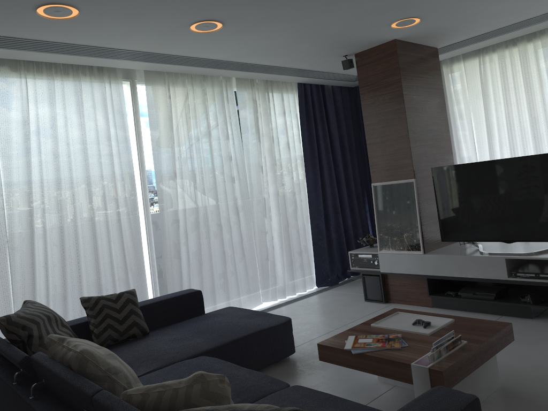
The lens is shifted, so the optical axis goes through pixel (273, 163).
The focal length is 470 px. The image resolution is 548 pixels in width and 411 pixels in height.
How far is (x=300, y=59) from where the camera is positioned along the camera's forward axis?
4822mm

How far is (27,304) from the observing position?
3038 mm

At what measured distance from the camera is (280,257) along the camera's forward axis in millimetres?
5440

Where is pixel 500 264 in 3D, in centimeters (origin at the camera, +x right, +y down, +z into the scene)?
(184, 82, 385)

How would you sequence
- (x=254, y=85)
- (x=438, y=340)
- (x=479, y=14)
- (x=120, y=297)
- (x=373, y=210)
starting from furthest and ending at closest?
(x=373, y=210)
(x=254, y=85)
(x=479, y=14)
(x=120, y=297)
(x=438, y=340)

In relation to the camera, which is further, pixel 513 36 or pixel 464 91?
pixel 464 91

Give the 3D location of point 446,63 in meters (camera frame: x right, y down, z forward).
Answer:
(2.08, -1.20, 5.70)

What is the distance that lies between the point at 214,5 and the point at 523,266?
3208 mm

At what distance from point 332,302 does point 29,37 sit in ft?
12.3

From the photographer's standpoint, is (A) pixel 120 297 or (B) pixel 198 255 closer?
(A) pixel 120 297

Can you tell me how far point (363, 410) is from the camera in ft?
6.50

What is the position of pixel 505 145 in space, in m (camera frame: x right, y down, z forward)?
(2.60, -0.20, 5.30)

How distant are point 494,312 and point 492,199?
3.10 ft

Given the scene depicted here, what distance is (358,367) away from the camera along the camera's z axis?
256 cm

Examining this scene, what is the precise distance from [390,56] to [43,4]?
3.05 m

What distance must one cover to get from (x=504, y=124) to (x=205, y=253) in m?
3.59

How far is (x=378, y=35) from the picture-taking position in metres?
4.32

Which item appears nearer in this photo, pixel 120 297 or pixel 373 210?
pixel 120 297

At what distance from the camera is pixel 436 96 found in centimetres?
491

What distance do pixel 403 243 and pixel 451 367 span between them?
7.62 ft

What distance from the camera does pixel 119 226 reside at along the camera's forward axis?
13.9ft

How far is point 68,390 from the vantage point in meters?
1.96

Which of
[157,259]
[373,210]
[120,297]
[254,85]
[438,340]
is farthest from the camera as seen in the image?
[373,210]
